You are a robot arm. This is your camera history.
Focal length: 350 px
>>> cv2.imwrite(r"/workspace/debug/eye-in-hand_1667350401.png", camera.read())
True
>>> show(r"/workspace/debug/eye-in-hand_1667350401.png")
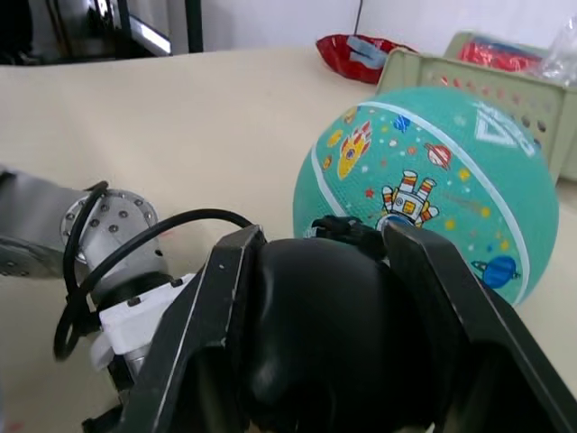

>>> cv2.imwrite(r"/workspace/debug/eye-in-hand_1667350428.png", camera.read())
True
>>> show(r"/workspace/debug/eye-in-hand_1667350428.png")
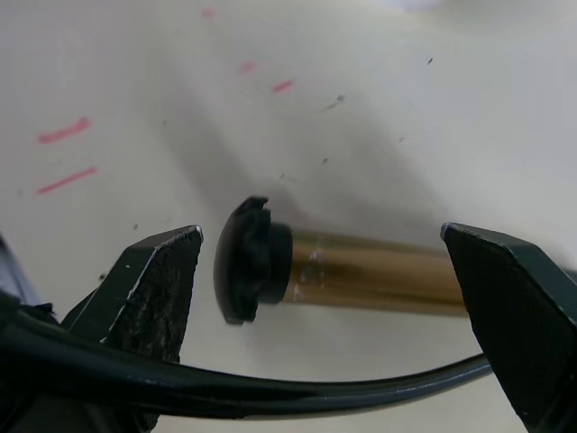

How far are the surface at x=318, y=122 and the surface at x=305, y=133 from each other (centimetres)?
1 centimeter
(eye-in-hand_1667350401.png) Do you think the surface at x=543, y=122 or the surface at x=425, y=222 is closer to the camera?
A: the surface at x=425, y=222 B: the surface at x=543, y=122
A
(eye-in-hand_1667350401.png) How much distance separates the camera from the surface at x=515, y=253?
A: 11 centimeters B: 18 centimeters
B
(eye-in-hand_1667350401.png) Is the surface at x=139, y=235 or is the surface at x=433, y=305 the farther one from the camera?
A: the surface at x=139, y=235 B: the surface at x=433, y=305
A
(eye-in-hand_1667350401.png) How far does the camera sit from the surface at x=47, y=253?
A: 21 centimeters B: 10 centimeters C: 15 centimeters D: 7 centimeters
A
